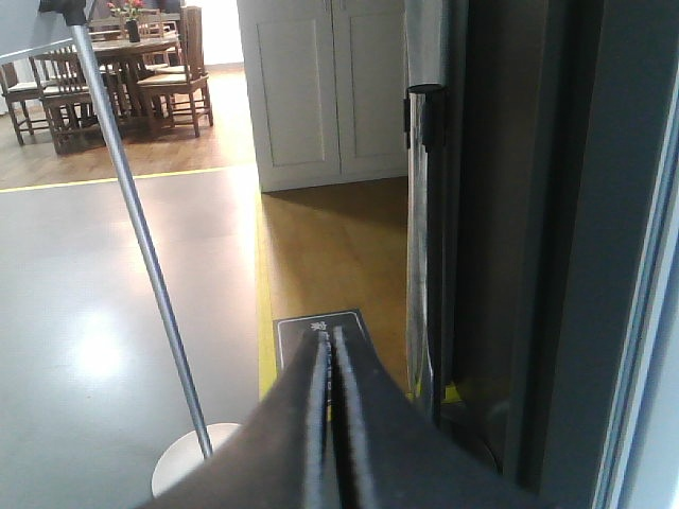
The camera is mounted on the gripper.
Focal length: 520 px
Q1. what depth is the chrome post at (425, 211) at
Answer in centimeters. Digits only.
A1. 97

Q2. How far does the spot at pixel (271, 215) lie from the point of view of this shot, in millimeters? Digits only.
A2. 2640

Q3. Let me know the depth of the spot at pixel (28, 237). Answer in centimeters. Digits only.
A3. 265

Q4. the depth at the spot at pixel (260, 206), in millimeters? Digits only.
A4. 2762

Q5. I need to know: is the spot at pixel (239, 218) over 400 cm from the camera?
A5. no

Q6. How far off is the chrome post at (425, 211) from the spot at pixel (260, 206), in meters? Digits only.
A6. 1.87

